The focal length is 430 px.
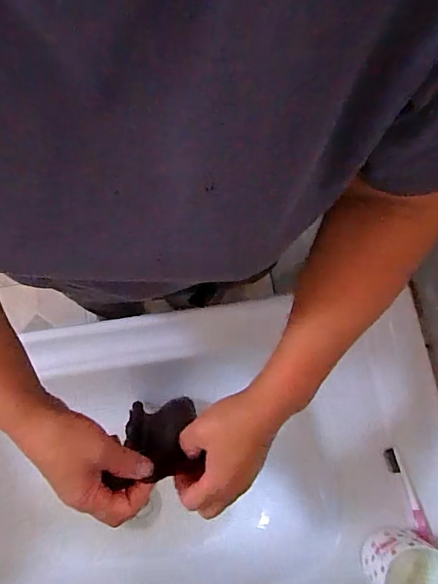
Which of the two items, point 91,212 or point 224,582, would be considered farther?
point 224,582

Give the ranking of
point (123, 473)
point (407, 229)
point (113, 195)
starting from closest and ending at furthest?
point (113, 195)
point (407, 229)
point (123, 473)

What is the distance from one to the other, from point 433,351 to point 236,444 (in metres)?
0.305

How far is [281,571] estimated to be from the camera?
0.548 m

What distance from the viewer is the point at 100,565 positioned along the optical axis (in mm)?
570

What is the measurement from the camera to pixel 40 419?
1.107 ft

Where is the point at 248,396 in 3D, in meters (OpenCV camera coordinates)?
(0.026, 0.095, 0.389)

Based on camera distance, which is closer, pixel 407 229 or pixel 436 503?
pixel 407 229

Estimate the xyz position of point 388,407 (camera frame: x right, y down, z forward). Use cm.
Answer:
(22.1, 15.2, 57.2)

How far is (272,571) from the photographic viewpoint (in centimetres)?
55.1

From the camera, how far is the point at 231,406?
39.2 centimetres

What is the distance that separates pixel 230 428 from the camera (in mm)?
390

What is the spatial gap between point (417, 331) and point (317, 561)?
315mm

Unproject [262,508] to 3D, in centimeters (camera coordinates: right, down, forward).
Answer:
(5.9, 29.9, 59.4)

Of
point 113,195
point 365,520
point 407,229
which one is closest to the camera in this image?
point 113,195

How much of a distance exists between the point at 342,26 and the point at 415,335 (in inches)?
18.17

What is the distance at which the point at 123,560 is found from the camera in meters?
0.573

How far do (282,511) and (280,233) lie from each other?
1.493 feet

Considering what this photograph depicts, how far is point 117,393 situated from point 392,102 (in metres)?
0.568

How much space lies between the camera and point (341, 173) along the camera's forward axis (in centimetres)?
25.4

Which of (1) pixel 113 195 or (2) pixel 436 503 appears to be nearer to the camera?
(1) pixel 113 195

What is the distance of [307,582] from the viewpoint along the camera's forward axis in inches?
20.97

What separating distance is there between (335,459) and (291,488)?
0.076 meters
